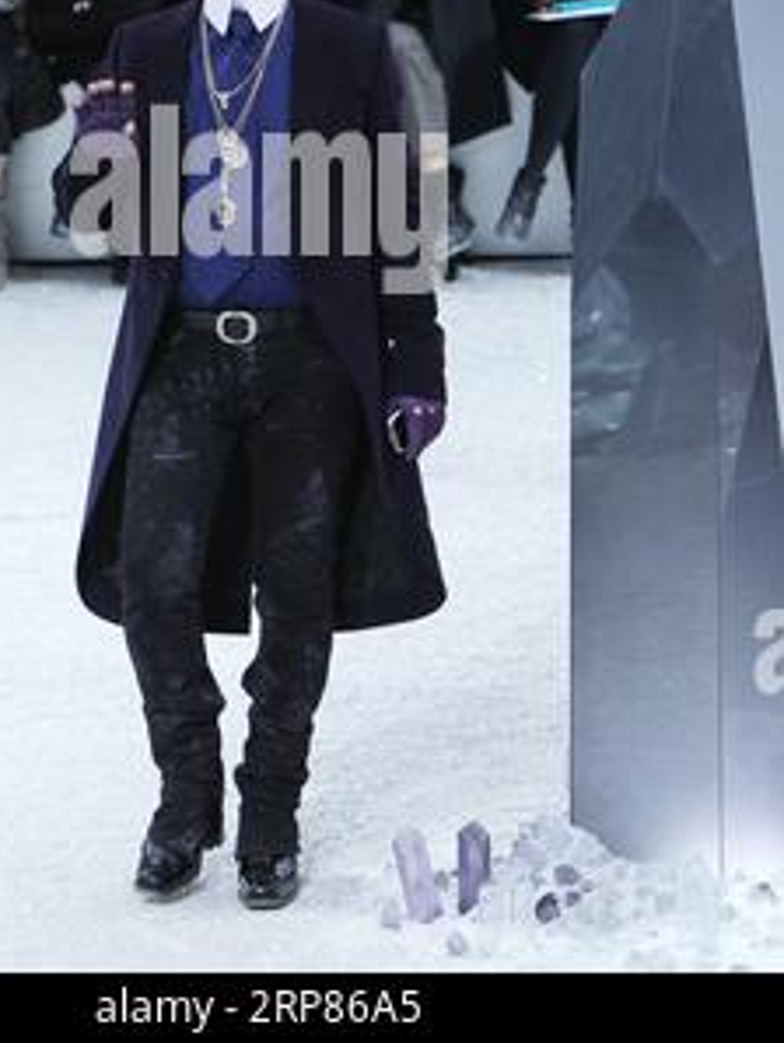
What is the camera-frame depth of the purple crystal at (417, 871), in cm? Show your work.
Edges: (407, 829), (428, 923)
Physical span across the line of sight ≈ 13.1 cm
Span in pixels = √((428 − 407)² + (923 − 829)²) = 96 px
Focal length ≈ 4120 px
Depth = focal length × physical span ÷ span in pixels = 4120 × 13.1 ÷ 96 = 562.2 cm
